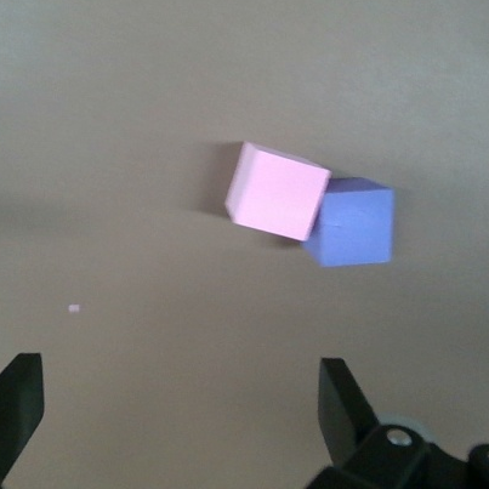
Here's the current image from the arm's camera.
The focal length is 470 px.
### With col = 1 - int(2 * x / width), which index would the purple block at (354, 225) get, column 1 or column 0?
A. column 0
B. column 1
A

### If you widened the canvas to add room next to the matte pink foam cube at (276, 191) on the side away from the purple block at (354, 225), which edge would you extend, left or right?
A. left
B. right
A

